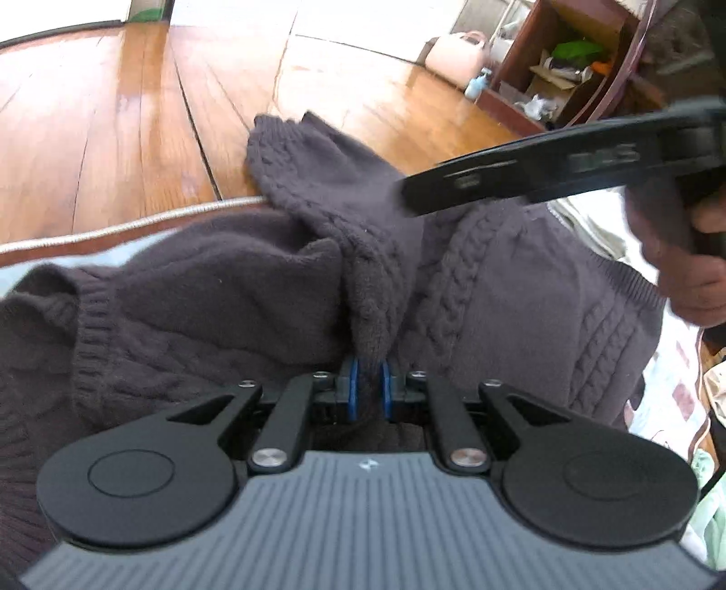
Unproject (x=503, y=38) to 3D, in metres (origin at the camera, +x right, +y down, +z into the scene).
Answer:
(0.596, -1.099, 1.088)

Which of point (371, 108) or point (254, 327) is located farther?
point (371, 108)

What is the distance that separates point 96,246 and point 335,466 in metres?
0.248

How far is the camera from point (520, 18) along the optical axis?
996 mm

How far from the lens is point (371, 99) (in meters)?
0.623

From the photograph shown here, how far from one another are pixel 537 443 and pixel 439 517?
1.24 inches

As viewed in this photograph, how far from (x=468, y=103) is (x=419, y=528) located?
1278 mm

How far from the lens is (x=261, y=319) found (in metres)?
0.153

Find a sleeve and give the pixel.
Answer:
(290, 154)

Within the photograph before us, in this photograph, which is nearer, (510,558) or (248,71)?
(510,558)

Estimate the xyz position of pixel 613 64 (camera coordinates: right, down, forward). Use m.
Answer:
(0.900, -0.822, 0.775)

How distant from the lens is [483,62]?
109.2cm

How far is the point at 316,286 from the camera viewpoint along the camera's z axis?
159mm

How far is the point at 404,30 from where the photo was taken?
1137 millimetres

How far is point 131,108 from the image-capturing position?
32.3 centimetres

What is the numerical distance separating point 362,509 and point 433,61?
1642mm

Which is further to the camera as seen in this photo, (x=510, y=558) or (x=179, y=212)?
(x=179, y=212)

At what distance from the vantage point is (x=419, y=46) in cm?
123.6

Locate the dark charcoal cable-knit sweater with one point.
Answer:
[500,291]
